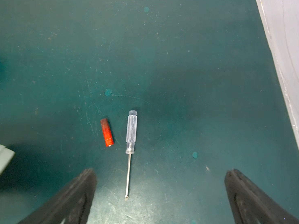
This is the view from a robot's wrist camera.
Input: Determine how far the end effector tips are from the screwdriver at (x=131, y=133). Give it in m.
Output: 0.183
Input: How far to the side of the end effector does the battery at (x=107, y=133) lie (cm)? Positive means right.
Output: -10.3
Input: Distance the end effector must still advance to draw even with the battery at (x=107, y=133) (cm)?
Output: 15.2
